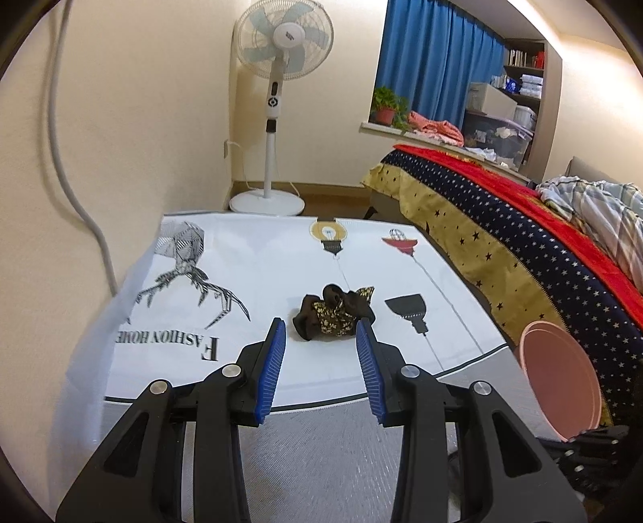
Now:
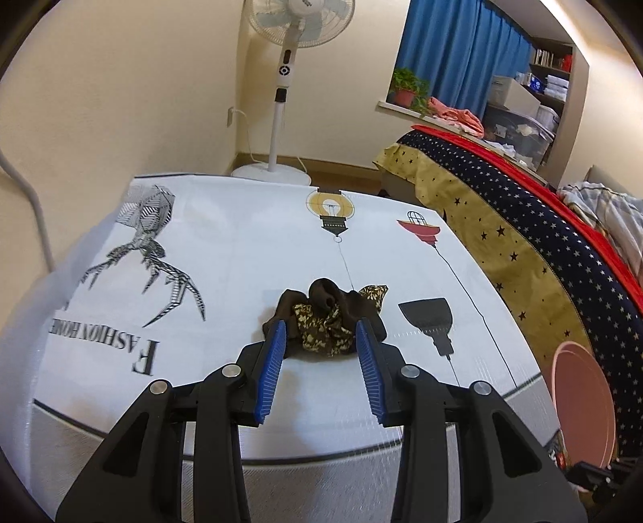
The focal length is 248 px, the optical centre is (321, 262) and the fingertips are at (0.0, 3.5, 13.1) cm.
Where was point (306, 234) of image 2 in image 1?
[311, 255]
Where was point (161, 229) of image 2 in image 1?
[198, 258]
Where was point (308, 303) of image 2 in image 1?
[322, 301]
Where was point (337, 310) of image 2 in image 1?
[341, 302]
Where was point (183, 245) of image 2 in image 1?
[219, 269]
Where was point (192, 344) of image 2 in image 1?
[245, 337]
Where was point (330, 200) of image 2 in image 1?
[328, 227]
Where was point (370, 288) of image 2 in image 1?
[362, 289]
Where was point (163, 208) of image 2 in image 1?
[196, 241]
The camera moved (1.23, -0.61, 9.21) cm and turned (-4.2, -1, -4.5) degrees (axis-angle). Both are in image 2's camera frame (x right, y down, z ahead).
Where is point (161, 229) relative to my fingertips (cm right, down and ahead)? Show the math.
Same point in image 1: (198, 258)
Lens distortion: too large to triangulate
Depth by eye ≈ 24.1 cm
Right of the camera ≈ -18.5 cm
Down from the camera ≈ -3.8 cm
Offset = (right, down, depth) - fingertips = (-18.5, -3.8, 24.1) - (0.0, 3.5, 13.1) = (-18.5, -7.3, 11.0) cm
Would the fingertips close on that exact spot? no
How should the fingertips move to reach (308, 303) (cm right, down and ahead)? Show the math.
Same point in image 1: (322, 301)
Lens distortion: small
Corrected for the turn = (322, 301) rotated by (4.2, 1, 4.5) degrees = (324, 283)
Parallax in y = 283 - 303 = -20 px
Pixels from centre = 283 - 262 = 21 px
Depth = (focal length · move down - pixels from centre · move ahead) / parallax = (248 · (-0.61) - 21 · 9.21) / (-20) = (-151.28 - 193.41) / (-20) = -344.69 / (-20) = 17.2 cm
Right of the camera = (x - centre x) · depth / focal length = (308 - 321) · 17.2 / 248 = -0.9 cm
Down from the camera = (y - centre y) · depth / focal length = (303 - 262) · 17.2 / 248 = 2.8 cm
Offset = (right, down, depth) - fingertips = (-0.9, 2.8, 17.2) - (0.0, 3.5, 13.1) = (-0.9, -0.7, 4.1) cm
Would the fingertips close on that exact spot? no
